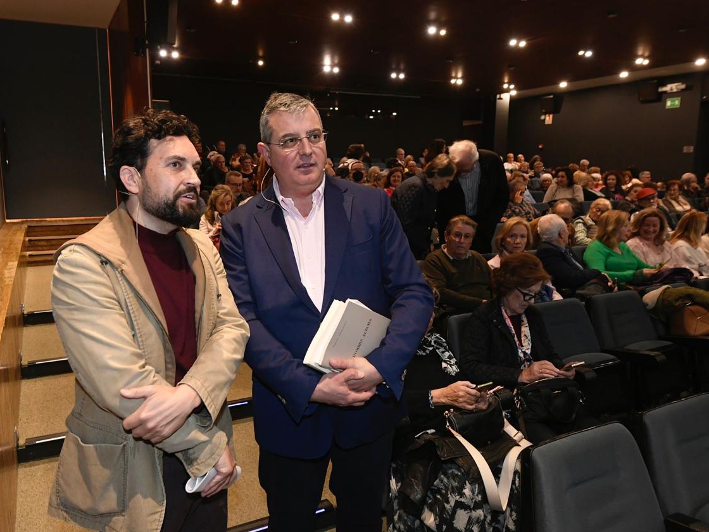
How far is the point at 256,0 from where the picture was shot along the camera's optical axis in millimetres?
6360

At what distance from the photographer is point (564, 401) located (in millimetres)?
2321

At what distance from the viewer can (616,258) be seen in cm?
443

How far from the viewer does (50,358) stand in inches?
144

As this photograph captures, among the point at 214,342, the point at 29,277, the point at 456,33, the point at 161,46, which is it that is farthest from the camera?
the point at 456,33

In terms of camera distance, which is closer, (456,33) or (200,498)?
(200,498)

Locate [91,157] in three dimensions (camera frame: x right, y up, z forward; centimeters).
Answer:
(-398, 164, 806)

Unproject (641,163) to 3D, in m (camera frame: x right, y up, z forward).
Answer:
(7.60, 2.72, 13.98)

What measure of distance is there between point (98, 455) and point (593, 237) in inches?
206

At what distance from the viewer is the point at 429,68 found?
11.7 m

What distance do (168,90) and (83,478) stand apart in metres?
14.0

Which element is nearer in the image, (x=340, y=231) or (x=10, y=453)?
(x=340, y=231)

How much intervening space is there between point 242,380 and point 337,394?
2356 mm

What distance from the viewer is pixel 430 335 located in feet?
7.83

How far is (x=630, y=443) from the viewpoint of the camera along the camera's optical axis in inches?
63.7

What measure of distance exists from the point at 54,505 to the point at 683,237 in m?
5.24

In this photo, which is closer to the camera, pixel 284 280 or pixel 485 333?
pixel 284 280

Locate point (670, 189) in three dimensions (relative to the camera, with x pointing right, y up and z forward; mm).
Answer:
(5042, 1226, 8417)

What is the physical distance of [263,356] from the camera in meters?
1.39

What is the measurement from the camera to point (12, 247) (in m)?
4.83

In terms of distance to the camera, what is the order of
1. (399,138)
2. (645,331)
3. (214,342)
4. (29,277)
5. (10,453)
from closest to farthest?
(214,342), (10,453), (645,331), (29,277), (399,138)

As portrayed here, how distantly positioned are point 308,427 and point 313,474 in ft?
0.51

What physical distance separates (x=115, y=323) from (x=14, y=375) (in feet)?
7.04
